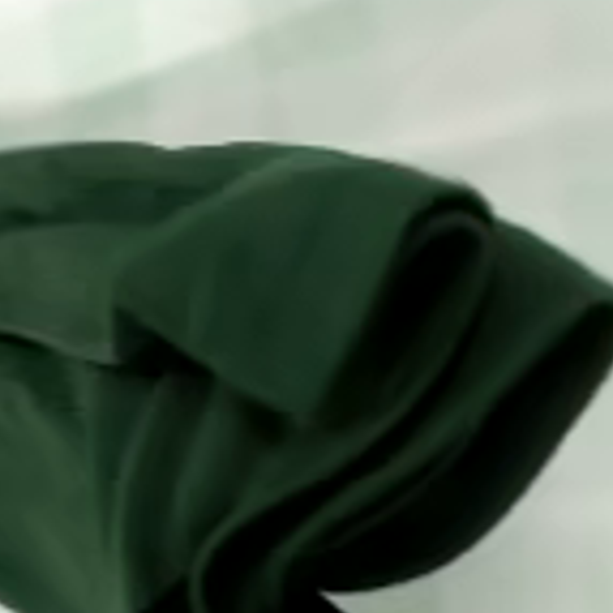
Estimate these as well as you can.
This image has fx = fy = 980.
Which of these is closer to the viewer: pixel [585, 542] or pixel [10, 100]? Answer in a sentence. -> Pixel [585, 542] is closer.
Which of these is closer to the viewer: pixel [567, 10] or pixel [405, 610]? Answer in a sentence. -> Pixel [567, 10] is closer.
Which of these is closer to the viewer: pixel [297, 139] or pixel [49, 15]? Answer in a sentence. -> Pixel [297, 139] is closer.
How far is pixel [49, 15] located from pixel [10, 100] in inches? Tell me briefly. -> About 1.3 inches, straight-line.
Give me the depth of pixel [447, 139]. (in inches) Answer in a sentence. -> It's 9.2 inches away.
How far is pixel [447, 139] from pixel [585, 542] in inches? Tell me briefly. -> ~3.9 inches
